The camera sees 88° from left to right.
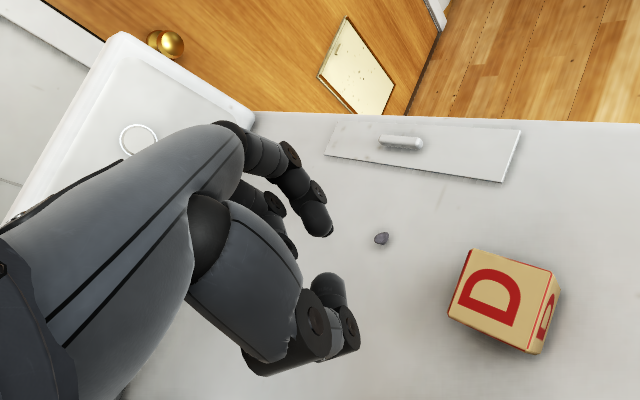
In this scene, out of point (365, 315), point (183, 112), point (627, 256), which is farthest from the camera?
point (183, 112)

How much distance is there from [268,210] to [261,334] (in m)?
0.085

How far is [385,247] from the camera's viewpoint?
258 mm

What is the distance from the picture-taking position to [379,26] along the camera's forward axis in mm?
1211

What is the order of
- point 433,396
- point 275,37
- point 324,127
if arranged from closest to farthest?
point 433,396 < point 324,127 < point 275,37

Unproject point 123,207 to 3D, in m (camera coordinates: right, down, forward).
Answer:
(-0.040, 0.002, 0.068)

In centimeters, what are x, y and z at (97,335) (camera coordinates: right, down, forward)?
(-3.7, 2.2, 5.4)

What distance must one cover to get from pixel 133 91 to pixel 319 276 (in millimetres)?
334

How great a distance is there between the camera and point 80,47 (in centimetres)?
61.9

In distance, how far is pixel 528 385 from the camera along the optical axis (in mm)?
176

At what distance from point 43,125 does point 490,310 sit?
0.777 metres

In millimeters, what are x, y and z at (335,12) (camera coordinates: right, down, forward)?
(49, -597, 1053)

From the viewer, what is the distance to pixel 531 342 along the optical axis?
151 millimetres

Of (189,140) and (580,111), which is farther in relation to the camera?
(580,111)

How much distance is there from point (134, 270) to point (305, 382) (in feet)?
0.770

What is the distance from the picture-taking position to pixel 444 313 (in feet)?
0.703

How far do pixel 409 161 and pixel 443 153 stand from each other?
27 mm

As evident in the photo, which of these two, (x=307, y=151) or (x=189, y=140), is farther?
(x=307, y=151)

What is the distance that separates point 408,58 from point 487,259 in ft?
4.535

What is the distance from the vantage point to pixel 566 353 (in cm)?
17.1

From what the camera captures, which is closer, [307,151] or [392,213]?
[392,213]

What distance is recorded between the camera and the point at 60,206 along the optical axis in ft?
0.219

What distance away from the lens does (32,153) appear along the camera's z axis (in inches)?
24.19
